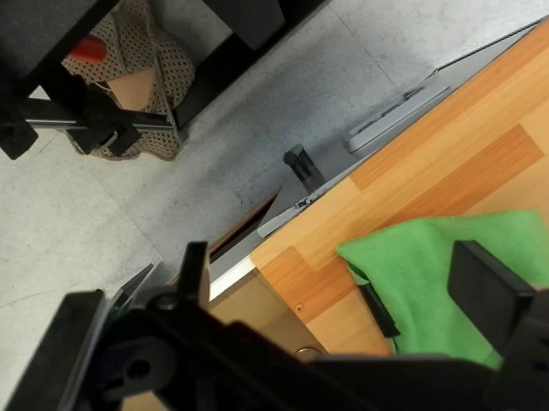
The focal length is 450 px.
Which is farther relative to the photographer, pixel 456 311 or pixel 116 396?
pixel 456 311

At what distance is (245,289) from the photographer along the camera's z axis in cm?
48.4

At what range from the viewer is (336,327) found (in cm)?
38.2

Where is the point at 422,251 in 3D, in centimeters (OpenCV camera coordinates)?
(11.5, 3.6, 35.0)

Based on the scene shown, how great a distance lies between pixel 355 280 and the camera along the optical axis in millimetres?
366

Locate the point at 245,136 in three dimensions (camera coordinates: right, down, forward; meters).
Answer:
(-0.061, -0.147, 0.947)

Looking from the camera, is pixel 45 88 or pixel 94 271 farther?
pixel 94 271

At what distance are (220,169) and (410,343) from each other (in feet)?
2.229

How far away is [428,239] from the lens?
0.349 meters

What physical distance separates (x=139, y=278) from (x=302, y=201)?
67.6cm

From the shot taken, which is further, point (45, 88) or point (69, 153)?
point (69, 153)

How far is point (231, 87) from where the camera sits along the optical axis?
935 mm

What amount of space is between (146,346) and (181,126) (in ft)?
2.901

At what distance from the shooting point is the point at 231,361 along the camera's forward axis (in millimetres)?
85

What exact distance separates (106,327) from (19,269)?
3.783 ft

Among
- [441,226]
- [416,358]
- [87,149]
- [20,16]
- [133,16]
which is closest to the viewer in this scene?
[416,358]

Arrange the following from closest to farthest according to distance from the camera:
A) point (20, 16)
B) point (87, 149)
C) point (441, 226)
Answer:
point (20, 16), point (87, 149), point (441, 226)

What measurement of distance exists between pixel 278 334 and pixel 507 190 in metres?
0.279

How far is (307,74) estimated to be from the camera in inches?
35.51

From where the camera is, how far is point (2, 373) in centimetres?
113.5

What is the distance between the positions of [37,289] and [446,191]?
104.9 centimetres

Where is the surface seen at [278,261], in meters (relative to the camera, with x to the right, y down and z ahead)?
(0.003, 0.049, 0.382)

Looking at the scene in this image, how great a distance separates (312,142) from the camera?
92.1 cm
